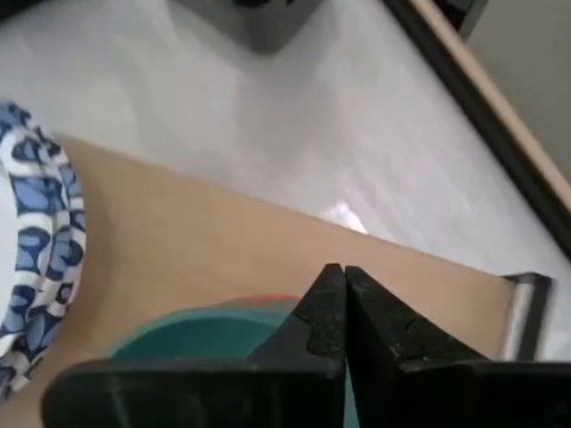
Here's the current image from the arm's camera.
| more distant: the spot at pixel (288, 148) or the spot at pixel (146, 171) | the spot at pixel (288, 148) |
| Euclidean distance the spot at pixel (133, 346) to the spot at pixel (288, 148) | 294 mm |
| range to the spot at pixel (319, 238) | 226 mm |
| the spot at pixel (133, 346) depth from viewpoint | 142 mm |
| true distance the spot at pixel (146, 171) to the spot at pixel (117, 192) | 22 mm |
